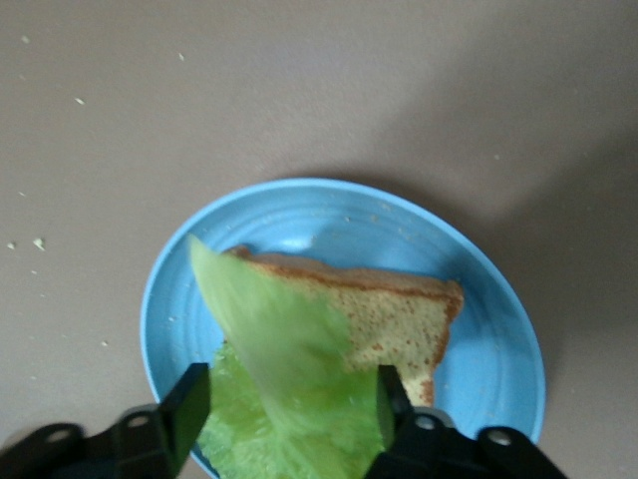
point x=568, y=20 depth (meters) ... 0.141
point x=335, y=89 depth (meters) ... 0.170
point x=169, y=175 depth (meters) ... 0.204
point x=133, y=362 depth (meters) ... 0.249
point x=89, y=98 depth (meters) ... 0.204
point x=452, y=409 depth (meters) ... 0.190
